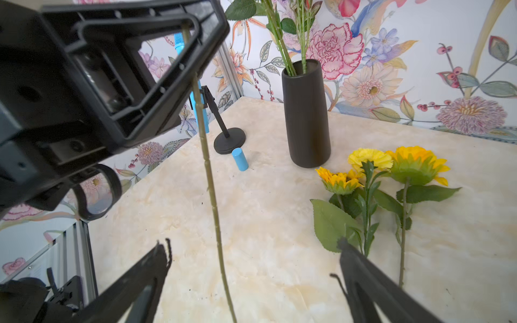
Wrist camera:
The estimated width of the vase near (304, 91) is 8.1 cm.
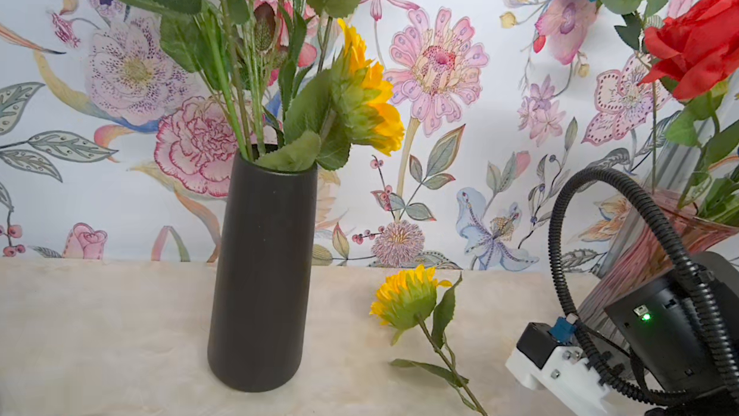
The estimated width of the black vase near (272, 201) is 8.1 cm.
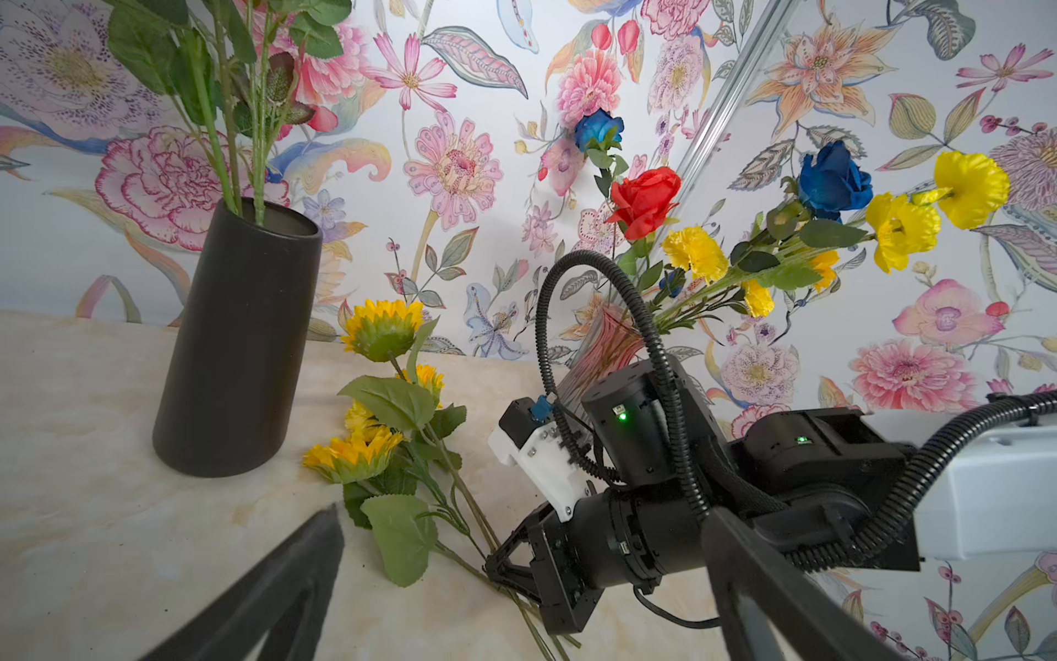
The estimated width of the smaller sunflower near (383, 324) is 7.7 cm.
